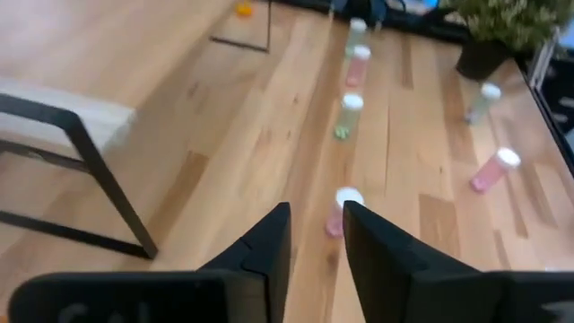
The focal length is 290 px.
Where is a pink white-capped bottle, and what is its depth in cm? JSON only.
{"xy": [503, 161], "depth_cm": 34.2}
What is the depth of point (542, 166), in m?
0.435
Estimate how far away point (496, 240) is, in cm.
34.4
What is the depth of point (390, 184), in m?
0.378
